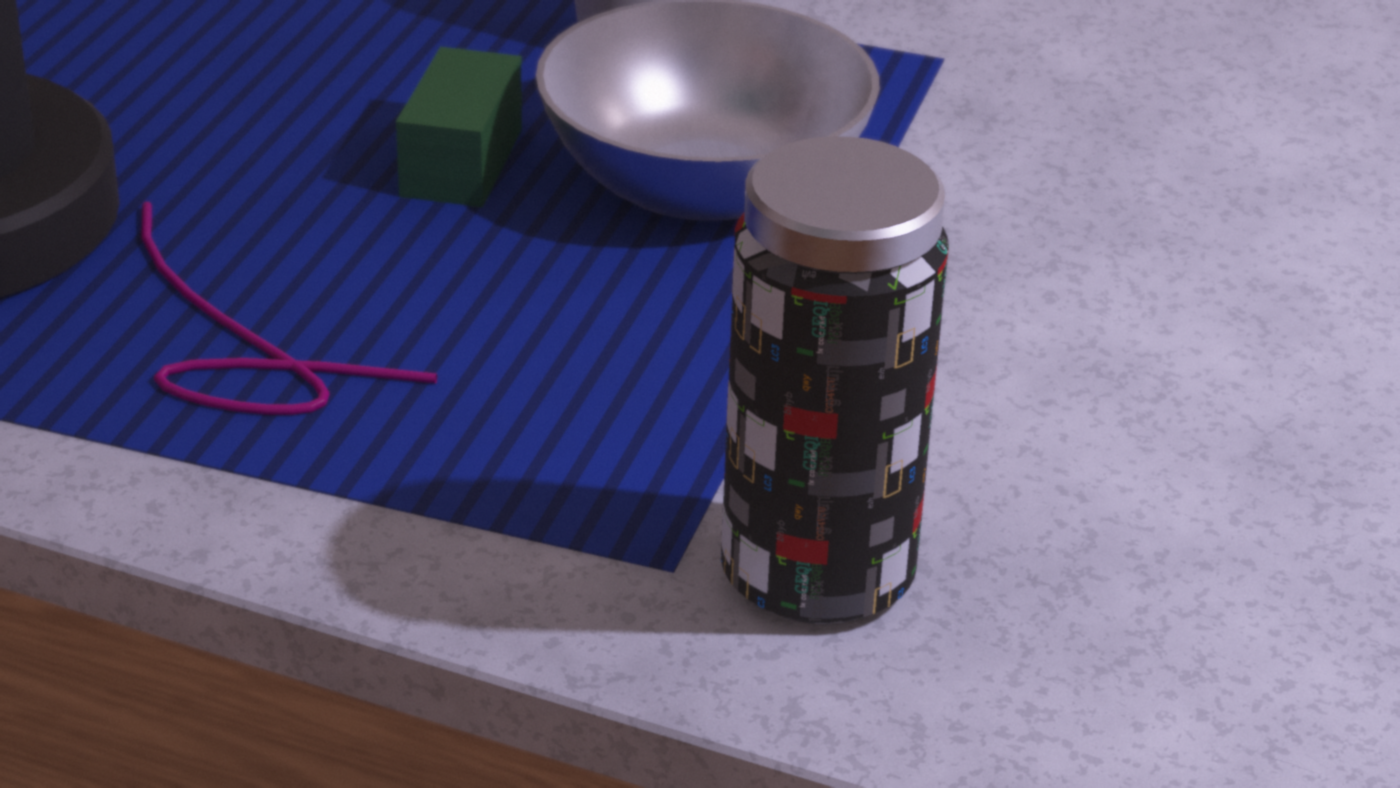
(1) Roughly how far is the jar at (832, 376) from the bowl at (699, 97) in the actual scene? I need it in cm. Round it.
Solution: 35
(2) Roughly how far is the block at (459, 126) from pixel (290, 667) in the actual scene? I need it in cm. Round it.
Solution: 27
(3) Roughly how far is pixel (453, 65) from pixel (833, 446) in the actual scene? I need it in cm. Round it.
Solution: 35
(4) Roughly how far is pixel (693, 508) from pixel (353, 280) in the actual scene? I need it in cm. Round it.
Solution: 20
